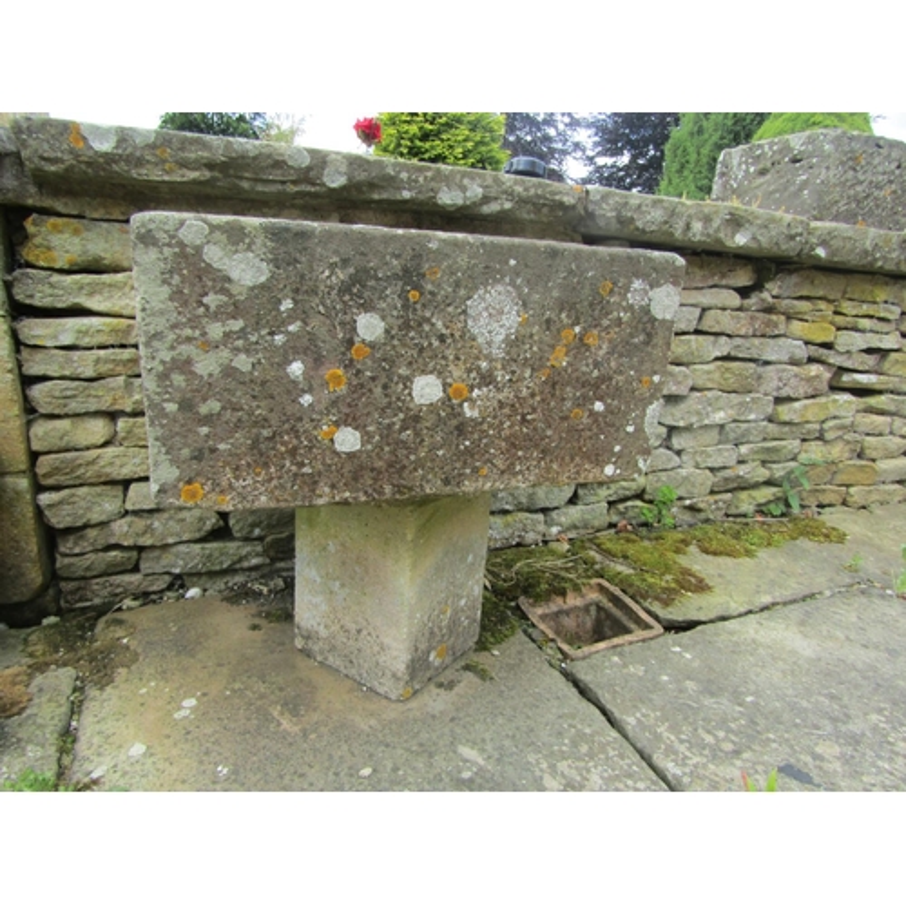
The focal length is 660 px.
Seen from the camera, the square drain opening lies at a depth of 1.324 m.
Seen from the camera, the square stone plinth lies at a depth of 0.984 m.
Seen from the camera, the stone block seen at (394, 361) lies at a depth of 0.742 m.
